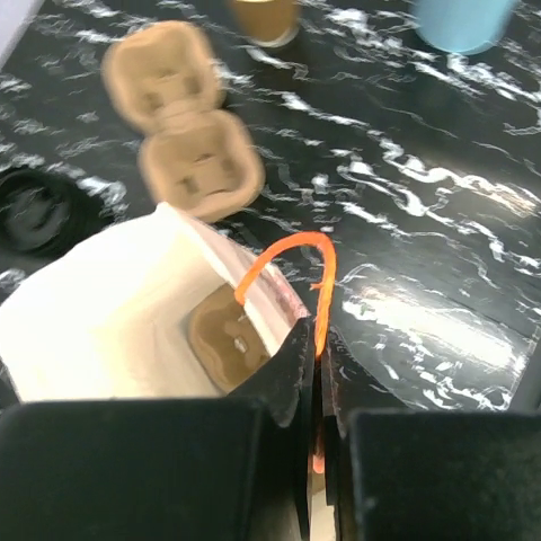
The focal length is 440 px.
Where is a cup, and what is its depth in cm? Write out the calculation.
Position in the image: (269, 21)
Edges: (239, 23), (296, 23)
Size in pixels = 296 − 239 = 57 px
True size ≈ 6.5 cm
Distance = focal length × true size / size in pixels = 440 × 6.5 / 57 = 50.2 cm
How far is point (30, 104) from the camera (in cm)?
51.8
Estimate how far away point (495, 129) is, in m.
0.506
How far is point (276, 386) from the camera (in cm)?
8.8
